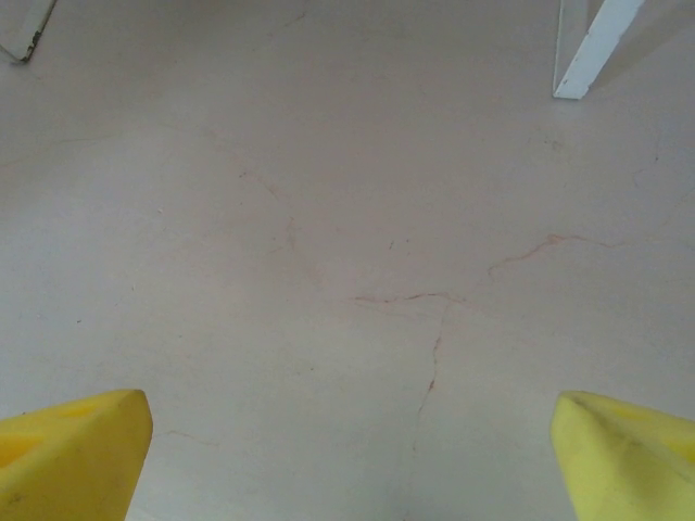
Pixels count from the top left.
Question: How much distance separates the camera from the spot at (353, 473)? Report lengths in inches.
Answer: 6.1 inches

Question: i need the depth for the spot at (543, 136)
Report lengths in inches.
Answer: 7.2 inches

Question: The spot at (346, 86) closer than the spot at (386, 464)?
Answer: no

